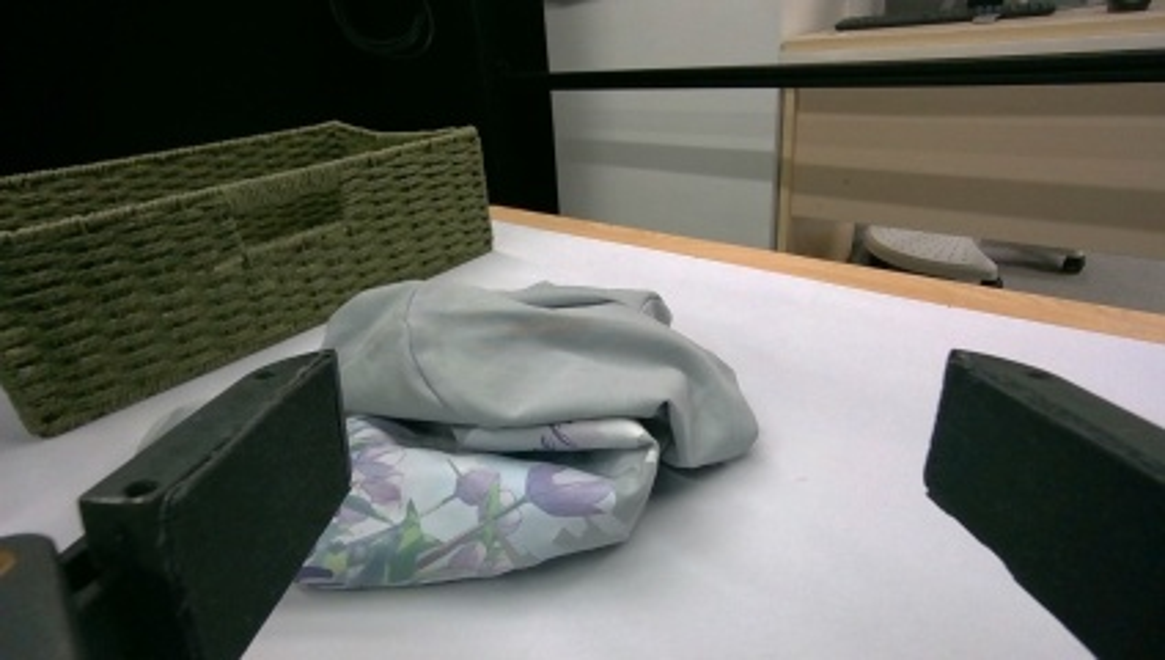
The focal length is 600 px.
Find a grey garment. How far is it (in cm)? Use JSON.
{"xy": [468, 356], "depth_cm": 24.9}
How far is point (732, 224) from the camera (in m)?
1.575
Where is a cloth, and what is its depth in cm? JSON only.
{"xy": [528, 391], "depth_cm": 24.1}
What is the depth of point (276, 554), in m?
0.074
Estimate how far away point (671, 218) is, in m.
1.648
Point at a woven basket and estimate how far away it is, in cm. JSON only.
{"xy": [182, 254], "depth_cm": 39.2}
